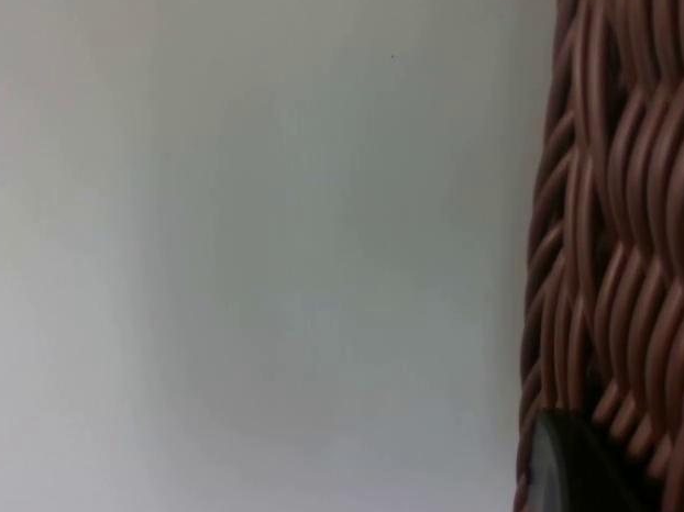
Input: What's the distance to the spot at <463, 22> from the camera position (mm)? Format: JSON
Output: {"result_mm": 256}
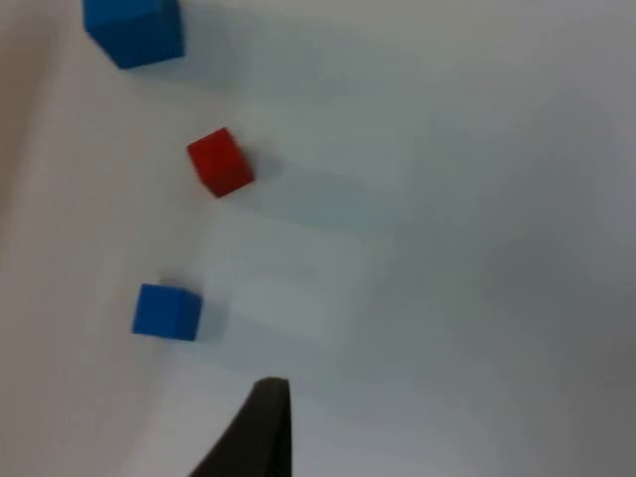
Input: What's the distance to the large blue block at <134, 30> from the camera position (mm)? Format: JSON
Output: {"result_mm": 403}
